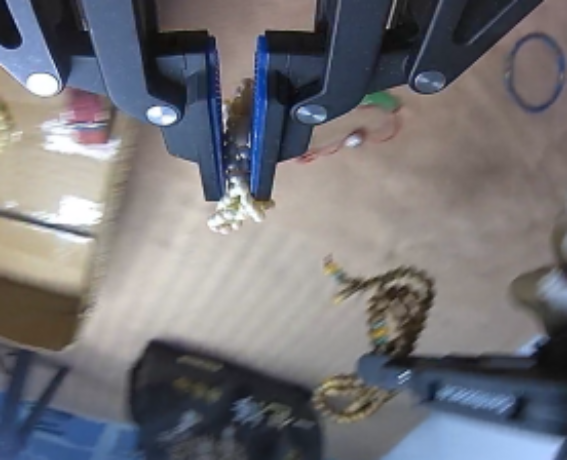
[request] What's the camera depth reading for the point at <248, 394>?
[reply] That's 15.5in.
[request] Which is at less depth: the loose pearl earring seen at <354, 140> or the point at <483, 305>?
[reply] The closer one is the loose pearl earring seen at <354, 140>.
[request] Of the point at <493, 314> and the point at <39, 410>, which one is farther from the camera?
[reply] The point at <493, 314>, by depth.
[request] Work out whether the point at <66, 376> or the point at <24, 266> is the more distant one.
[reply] It would be the point at <66, 376>.
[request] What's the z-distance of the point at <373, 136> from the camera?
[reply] Roughly 10.7in from the viewpoint.
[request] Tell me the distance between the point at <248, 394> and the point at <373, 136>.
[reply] Somewhere around 11.7in.
